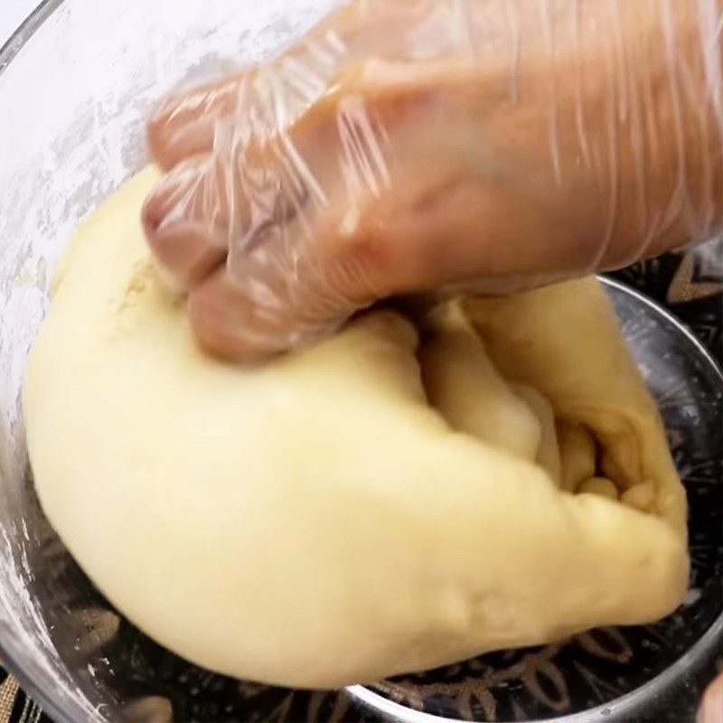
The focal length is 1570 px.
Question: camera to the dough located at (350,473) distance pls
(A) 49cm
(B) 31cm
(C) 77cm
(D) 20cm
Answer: (A) 49cm

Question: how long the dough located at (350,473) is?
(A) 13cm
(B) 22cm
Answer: (B) 22cm

